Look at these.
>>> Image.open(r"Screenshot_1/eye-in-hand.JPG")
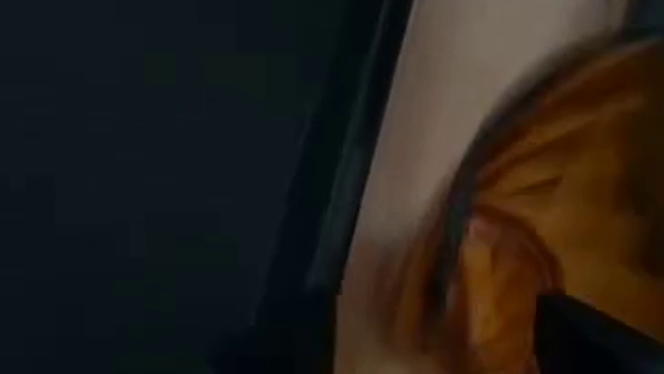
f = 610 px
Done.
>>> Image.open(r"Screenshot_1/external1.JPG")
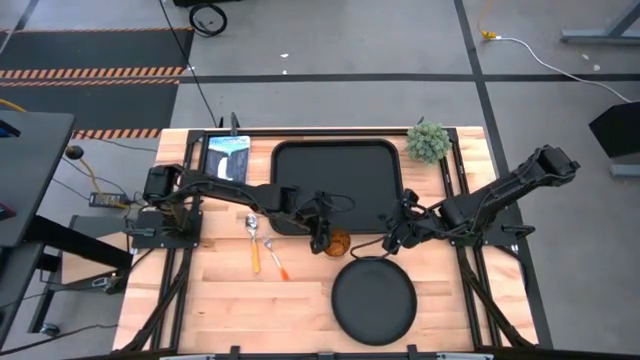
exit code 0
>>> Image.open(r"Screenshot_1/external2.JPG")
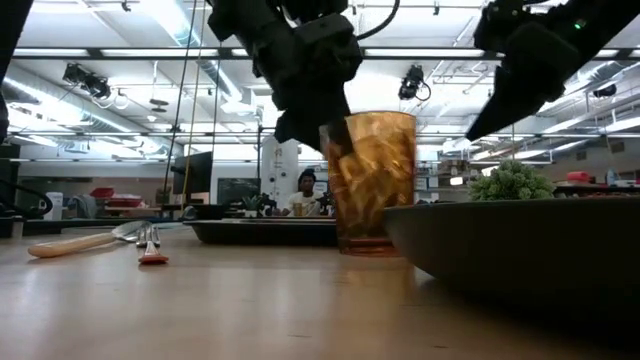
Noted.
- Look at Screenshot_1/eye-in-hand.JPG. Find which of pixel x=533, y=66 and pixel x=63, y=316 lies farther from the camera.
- pixel x=533, y=66
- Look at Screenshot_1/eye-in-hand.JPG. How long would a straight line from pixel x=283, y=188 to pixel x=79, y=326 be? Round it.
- about 3 inches
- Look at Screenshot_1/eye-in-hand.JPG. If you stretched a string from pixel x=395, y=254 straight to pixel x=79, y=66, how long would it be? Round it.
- about 5 inches
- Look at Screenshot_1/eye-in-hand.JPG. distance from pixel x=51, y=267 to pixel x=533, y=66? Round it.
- about 7 inches
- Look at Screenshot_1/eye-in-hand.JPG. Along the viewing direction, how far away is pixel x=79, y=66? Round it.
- about 8 inches
